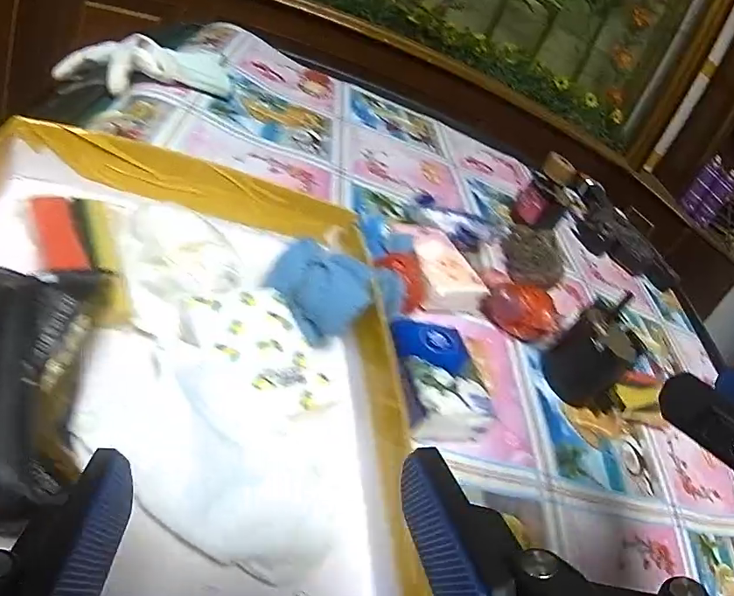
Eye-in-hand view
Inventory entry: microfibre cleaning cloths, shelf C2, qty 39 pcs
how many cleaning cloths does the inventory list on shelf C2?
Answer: 39 pcs
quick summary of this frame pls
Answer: A gripper is over a white box with tape-covered edges holding cloths and other items, on a table with a colourful patterned cover and more clutter to the right.
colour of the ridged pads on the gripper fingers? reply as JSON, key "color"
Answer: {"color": "blue"}
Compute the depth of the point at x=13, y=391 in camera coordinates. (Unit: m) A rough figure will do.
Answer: 0.16
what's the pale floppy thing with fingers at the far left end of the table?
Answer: a glove
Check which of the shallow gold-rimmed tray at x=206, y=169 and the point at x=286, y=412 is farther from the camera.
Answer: shallow gold-rimmed tray at x=206, y=169
